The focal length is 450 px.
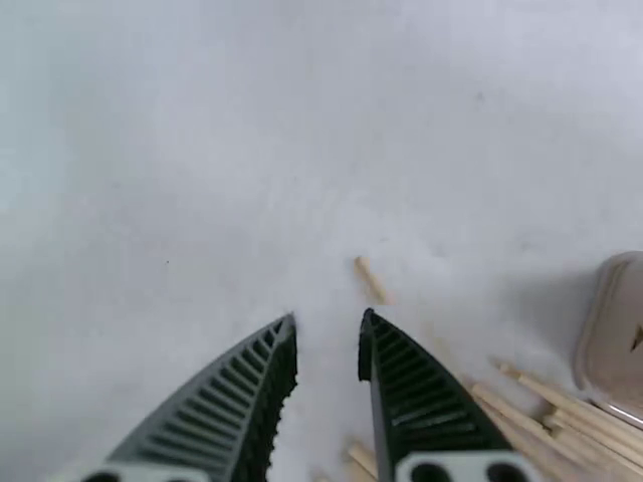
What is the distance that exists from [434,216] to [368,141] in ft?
0.16

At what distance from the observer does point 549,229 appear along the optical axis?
0.21m

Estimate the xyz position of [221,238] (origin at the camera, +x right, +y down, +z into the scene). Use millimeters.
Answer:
(-45, -1, 203)

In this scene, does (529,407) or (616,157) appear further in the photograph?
(616,157)

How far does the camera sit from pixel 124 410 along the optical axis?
18.3 centimetres

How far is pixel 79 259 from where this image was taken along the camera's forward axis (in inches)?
7.82

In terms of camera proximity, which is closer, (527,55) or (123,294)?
(123,294)

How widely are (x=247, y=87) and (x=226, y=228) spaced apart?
7.3 cm

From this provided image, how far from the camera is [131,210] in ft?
0.67

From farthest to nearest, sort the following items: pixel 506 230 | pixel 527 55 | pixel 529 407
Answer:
pixel 527 55 > pixel 506 230 > pixel 529 407

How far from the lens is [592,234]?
8.18 inches

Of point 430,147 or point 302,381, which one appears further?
point 430,147

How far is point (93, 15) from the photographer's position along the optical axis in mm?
233

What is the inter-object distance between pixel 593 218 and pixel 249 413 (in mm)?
189

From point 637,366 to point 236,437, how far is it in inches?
6.00

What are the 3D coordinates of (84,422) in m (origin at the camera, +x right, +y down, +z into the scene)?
(-0.094, 0.072, 0.181)

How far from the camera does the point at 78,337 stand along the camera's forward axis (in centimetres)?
19.0

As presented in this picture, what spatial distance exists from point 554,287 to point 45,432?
0.721 ft

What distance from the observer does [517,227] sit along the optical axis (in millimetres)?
208

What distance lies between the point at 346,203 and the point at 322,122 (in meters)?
0.04

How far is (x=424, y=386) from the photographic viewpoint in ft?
0.31

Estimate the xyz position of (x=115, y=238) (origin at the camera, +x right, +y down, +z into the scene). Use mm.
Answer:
(-92, -1, 201)

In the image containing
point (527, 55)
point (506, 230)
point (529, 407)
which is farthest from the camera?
point (527, 55)
